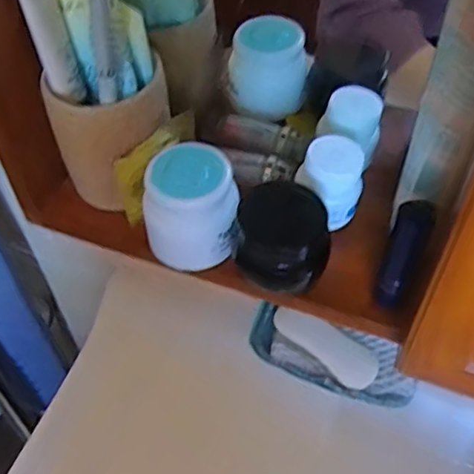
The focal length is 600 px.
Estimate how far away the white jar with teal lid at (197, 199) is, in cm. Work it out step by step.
Edges: (190, 141), (190, 272)
Actual size: about 7.7 cm
Size in the image = 272 - 141 = 131 px
Distance = focal length * actual size / size in the image = 600 * 7.7 / 131 = 35.3 cm
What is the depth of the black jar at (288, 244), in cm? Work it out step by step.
Edges: (282, 180), (282, 292)
Actual size: about 6.3 cm
Size in the image = 292 - 180 = 112 px
Distance = focal length * actual size / size in the image = 600 * 6.3 / 112 = 33.8 cm
